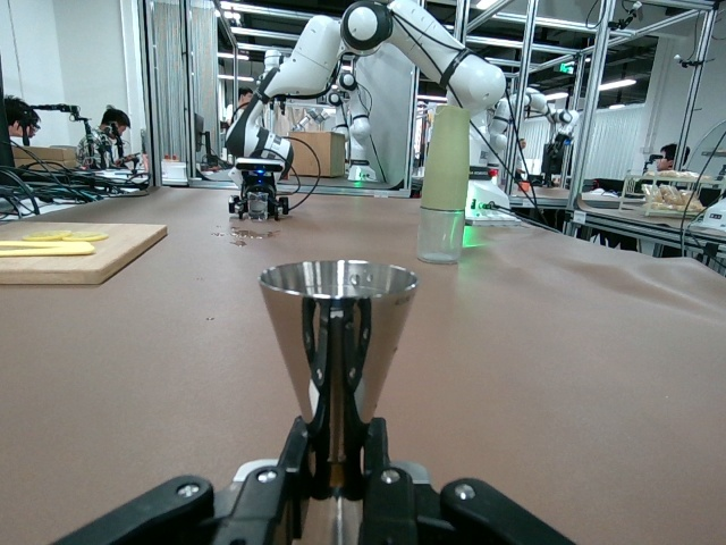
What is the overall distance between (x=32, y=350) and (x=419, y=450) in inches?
11.54

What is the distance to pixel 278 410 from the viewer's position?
10.48 inches

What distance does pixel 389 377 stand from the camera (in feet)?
1.044

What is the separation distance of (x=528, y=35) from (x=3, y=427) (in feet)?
9.140

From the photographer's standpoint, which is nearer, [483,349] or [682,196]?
[483,349]

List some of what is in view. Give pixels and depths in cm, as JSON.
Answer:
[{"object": "silver hourglass-shaped jigger", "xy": [337, 342], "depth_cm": 11.1}]

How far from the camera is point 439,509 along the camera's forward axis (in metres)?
0.110

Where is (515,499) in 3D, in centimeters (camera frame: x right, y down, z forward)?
(7.0, 10.4, 20.6)

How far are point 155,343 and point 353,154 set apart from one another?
288.0 cm

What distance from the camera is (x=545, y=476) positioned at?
0.222 meters

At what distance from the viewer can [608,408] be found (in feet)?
0.954

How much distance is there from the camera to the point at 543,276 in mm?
645

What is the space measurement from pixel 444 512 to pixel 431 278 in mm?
497

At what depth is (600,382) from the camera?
0.327 metres

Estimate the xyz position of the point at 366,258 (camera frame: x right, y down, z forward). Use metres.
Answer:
(0.000, -0.030, 0.700)

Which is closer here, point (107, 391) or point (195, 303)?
point (107, 391)

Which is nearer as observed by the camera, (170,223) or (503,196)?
(170,223)

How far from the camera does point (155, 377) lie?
0.971ft
